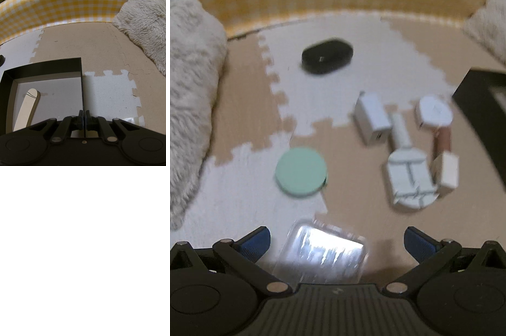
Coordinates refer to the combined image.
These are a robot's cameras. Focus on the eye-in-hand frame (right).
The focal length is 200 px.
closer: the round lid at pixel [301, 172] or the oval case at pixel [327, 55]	round lid
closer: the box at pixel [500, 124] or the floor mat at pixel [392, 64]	box
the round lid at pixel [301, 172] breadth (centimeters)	5.2
